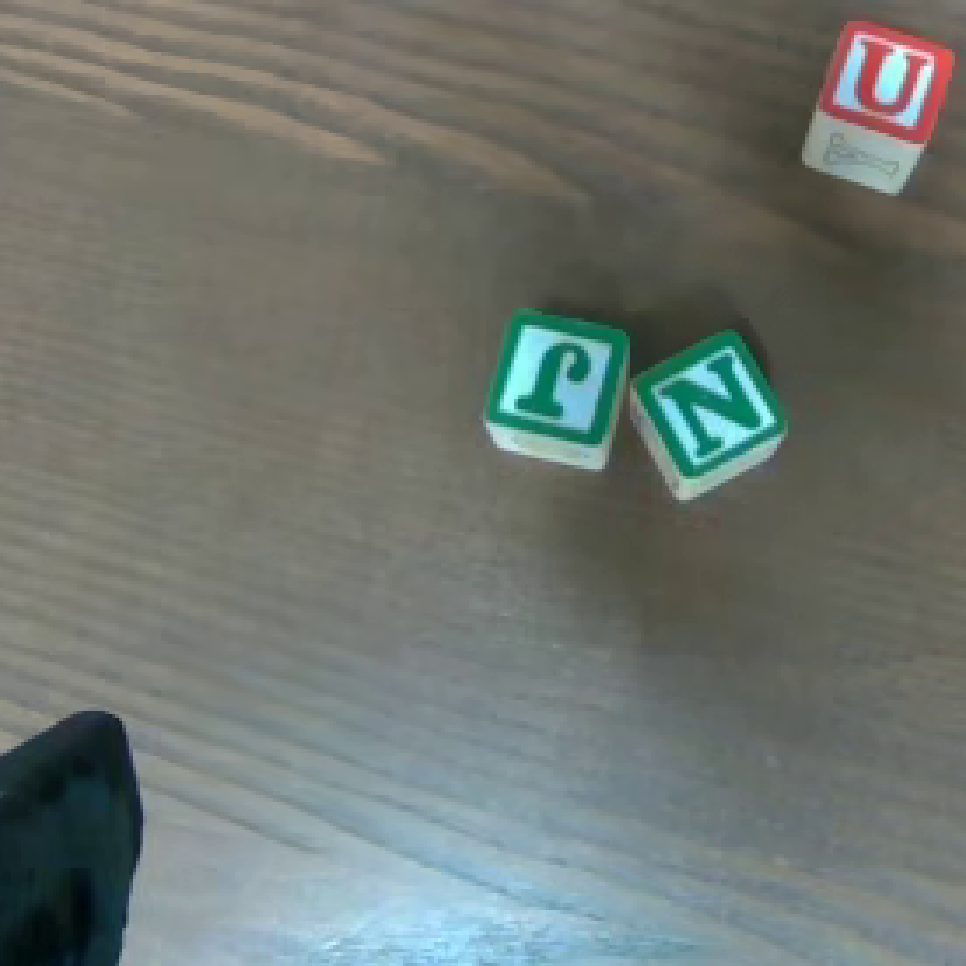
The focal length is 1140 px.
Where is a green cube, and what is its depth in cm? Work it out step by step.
Location: (705, 411)
Edge pixels: (677, 355), (736, 474)
Span in pixels = sqrt((736 - 677)^2 + (474 - 355)^2) = 133 px
Real span ≈ 3.2 cm
Distance from the camera = focal length * real span / span in pixels = 1140 * 3.2 / 133 = 27.4 cm
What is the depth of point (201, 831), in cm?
27.7
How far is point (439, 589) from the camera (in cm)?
29.2
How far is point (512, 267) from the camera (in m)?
0.315
